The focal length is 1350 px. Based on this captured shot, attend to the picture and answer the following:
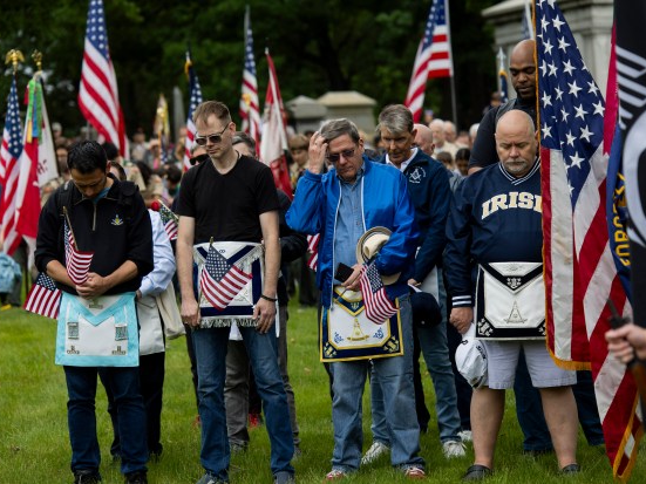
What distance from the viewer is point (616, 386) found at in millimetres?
7542

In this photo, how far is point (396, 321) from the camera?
27.4ft

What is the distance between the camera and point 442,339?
956 cm

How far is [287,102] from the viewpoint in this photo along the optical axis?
121ft

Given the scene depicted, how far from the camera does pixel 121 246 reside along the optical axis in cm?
846

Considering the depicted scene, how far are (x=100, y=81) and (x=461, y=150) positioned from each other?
591 centimetres

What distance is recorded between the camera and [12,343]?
15456 millimetres

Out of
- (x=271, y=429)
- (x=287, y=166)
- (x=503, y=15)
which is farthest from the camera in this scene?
(x=503, y=15)

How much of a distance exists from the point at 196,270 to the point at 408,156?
71.0 inches

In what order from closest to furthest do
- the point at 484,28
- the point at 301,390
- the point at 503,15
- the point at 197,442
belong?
the point at 197,442 < the point at 301,390 < the point at 503,15 < the point at 484,28

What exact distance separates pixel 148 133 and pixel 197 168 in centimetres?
4861

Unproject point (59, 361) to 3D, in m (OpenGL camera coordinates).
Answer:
(-1.66, -0.75, -8.50)

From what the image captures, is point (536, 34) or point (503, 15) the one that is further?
point (503, 15)

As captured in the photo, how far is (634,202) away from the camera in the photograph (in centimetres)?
557

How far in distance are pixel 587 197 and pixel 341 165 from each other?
1.56 meters

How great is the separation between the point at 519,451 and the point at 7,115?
40.1ft

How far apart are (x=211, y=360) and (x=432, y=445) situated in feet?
6.72

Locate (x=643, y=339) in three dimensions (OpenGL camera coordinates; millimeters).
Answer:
(1208, -367, -5074)

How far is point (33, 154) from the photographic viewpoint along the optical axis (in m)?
18.4

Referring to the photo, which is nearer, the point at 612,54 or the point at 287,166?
the point at 612,54

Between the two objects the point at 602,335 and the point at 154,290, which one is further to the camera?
the point at 154,290

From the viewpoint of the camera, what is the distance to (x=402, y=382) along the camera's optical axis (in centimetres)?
841

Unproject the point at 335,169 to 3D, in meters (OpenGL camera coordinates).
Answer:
(0.08, 0.46, -8.51)
